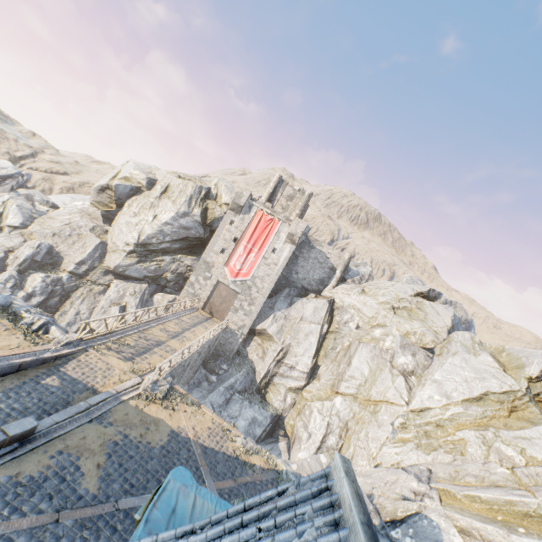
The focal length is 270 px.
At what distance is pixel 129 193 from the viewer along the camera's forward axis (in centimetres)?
3559

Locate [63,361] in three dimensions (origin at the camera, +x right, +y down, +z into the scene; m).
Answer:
(-9.33, 4.06, 12.21)

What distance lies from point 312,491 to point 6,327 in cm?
1524

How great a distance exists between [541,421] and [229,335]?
85.8 feet

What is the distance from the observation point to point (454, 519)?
12.2m

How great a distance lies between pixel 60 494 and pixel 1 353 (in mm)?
6247

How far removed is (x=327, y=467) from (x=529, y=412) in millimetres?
23383

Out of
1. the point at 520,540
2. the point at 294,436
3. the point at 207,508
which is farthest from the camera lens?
the point at 294,436

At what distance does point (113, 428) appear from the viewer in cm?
1003

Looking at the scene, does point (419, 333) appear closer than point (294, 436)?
No

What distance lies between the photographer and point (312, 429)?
22047 millimetres

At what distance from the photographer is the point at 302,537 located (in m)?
2.35

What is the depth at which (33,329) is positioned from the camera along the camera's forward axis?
1239 cm

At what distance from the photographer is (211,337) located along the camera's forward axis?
79.8ft

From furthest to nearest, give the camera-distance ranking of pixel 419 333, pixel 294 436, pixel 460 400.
pixel 419 333, pixel 294 436, pixel 460 400

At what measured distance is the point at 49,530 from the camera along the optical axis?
21.0 ft

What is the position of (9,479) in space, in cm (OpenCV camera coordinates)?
(-666, 532, 691)

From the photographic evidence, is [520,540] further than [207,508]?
Yes

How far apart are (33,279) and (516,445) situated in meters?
42.2

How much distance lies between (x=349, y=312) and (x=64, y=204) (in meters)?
40.2

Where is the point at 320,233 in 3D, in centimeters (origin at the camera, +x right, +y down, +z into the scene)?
(1287, -979, 7038)

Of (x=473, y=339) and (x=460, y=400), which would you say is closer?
(x=460, y=400)

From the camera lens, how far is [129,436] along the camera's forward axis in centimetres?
1005
